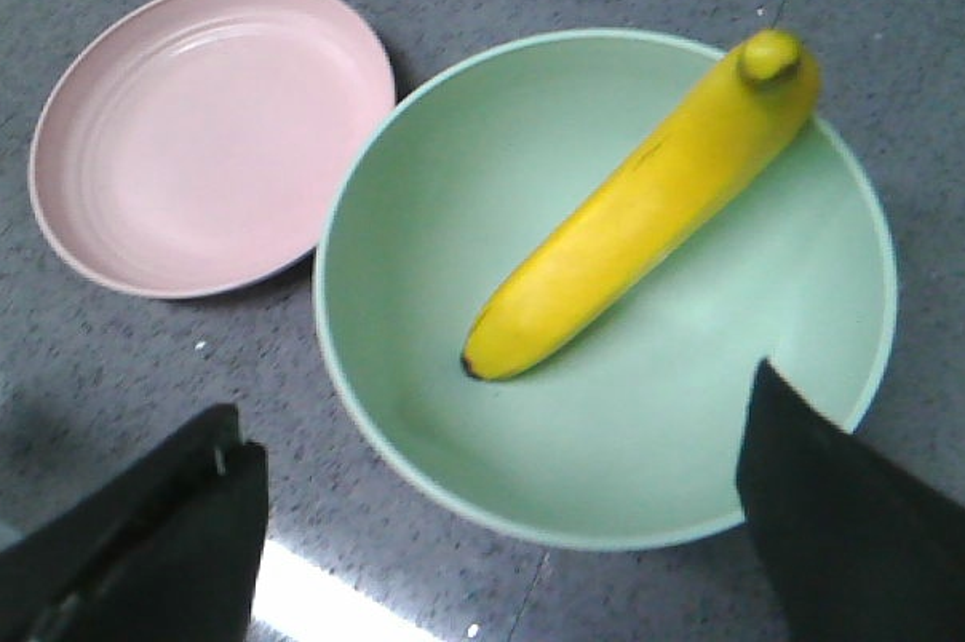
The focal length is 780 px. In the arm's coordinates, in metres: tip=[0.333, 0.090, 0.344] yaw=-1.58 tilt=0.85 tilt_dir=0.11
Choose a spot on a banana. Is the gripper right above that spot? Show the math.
Banana: at (750, 106)
Going straight down, the gripper lands at: (574, 582)
Offset right in the image ≈ 0.071 m
Offset up in the image ≈ 0.130 m
Image right, in the arm's axes = (cos(yaw), sin(yaw)) = (cos(-1.58), sin(-1.58)) = (-0.009, -1.000)
Image up, in the arm's axes = (-sin(yaw), cos(yaw)) = (1.000, -0.009)
Move = offset right * image right + offset up * image up = 0.071 * (-0.009, -1.000) + 0.130 * (1.000, -0.009) = (0.129, -0.072) m
New position = tip + move = (0.333, 0.090) + (0.129, -0.072) = (0.462, 0.018) m
Distance to move = sqrt(0.129^2 + (-0.072)^2) = 0.148 m
Lined up (within 0.02 m)? 0.148 >= 0.02, so no
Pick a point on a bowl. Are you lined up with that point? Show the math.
Bowl: at (604, 451)
Going straight down, the gripper lands at: (574, 582)
Offset right in the image ≈ 0.016 m
Offset up in the image ≈ 0.043 m
Image right, in the arm's axes = (cos(yaw), sin(yaw)) = (cos(-1.58), sin(-1.58)) = (-0.009, -1.000)
Image up, in the arm's axes = (-sin(yaw), cos(yaw)) = (1.000, -0.009)
Move = offset right * image right + offset up * image up = 0.016 * (-0.009, -1.000) + 0.043 * (1.000, -0.009) = (0.043, -0.016) m
New position = tip + move = (0.333, 0.090) + (0.043, -0.016) = (0.376, 0.074) m
Distance to move = sqrt(0.043^2 + (-0.016)^2) = 0.046 m
Lined up (within 0.02 m)? 0.046 >= 0.02, so no
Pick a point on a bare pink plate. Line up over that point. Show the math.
Bare pink plate: at (203, 131)
Going straight down, the gripper lands at: (574, 582)
Offset right in the image ≈ -0.186 m
Offset up in the image ≈ 0.228 m
Image right, in the arm's axes = (cos(yaw), sin(yaw)) = (cos(-1.58), sin(-1.58)) = (-0.009, -1.000)
Image up, in the arm's axes = (-sin(yaw), cos(yaw)) = (1.000, -0.009)
Move = offset right * image right + offset up * image up = -0.186 * (-0.009, -1.000) + 0.228 * (1.000, -0.009) = (0.230, 0.184) m
New position = tip + move = (0.333, 0.090) + (0.230, 0.184) = (0.563, 0.274) m
Distance to move = sqrt(0.230^2 + 0.184^2) = 0.295 m
Lined up before the move (within 0.02 m)? 0.295 >= 0.02, so no
